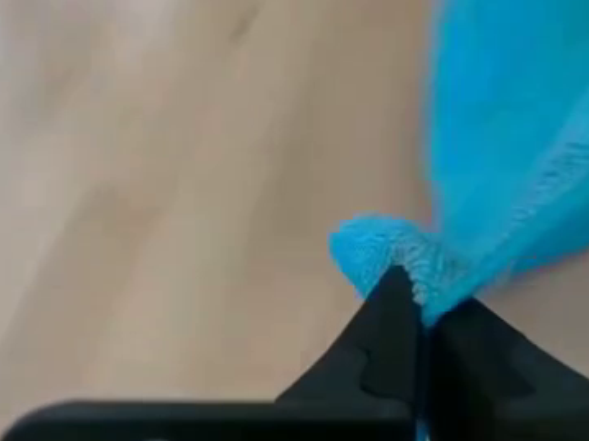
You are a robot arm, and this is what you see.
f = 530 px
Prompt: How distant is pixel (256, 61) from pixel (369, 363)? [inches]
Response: 10.7 in

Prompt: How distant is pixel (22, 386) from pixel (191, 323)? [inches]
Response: 3.1 in

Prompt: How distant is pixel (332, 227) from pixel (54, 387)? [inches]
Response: 5.6 in

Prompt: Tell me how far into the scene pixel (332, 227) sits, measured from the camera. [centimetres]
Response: 25.8 cm

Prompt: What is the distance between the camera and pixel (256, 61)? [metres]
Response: 0.313 m

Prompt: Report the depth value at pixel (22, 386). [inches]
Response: 9.8 in

